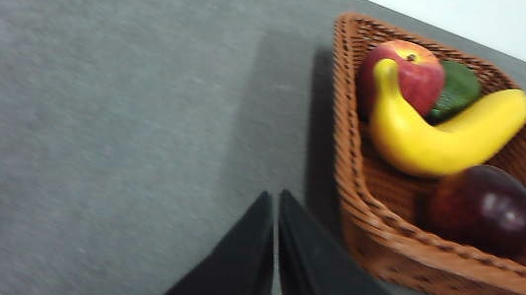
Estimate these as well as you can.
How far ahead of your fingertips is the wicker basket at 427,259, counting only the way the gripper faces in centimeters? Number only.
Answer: 6.8
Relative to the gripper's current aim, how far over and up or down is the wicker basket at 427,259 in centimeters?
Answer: right: 7.0, down: 7.6
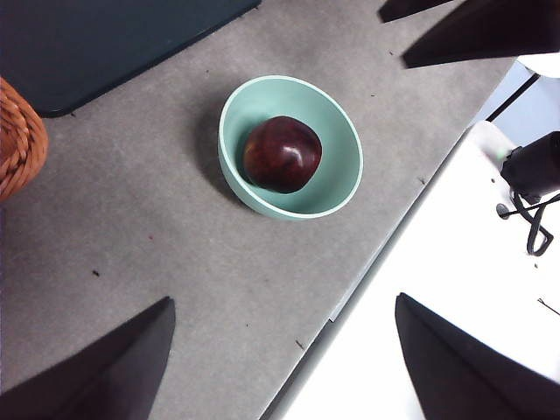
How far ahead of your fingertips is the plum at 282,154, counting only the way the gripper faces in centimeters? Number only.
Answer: 18.6
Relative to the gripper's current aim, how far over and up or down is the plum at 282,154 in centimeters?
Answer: left: 0.4, up: 0.7
